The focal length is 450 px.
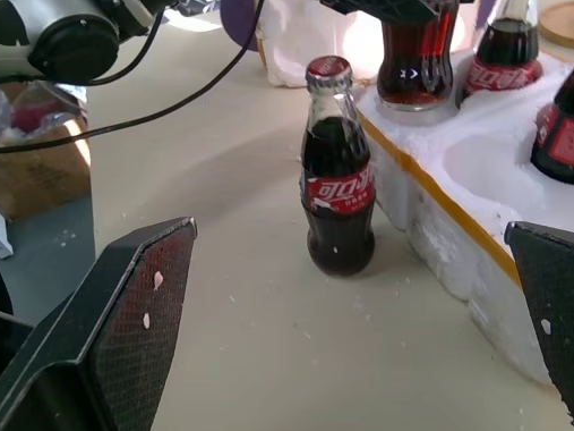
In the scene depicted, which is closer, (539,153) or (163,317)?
(163,317)

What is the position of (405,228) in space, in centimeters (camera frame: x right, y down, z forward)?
(9.9, 1.1, 37.4)

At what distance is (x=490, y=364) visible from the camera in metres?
0.307

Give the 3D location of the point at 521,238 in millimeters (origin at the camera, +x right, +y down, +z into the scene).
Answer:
(50, 5, 96)

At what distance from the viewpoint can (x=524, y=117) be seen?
33.4 cm

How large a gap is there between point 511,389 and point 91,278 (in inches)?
12.09

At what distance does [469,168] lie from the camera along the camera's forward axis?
1.073 feet

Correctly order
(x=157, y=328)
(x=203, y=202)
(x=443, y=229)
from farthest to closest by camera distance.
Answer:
(x=203, y=202), (x=443, y=229), (x=157, y=328)

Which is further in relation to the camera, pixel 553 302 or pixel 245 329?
pixel 245 329

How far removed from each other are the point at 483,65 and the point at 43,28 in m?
0.326

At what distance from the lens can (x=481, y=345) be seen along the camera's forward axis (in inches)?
12.47

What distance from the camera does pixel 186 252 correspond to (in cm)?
9.5

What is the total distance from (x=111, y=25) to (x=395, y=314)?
29.7 cm

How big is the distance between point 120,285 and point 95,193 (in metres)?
0.469

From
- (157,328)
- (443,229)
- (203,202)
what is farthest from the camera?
(203,202)

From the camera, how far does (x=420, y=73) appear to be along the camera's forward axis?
0.328m

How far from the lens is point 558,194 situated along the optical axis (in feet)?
1.009

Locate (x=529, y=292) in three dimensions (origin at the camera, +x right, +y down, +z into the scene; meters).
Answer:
(0.051, 0.016, 0.093)

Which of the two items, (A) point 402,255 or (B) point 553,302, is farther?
(A) point 402,255

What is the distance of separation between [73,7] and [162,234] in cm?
28.2

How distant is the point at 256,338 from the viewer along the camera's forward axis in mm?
346

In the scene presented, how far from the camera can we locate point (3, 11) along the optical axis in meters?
0.296

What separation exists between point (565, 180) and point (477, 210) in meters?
0.087
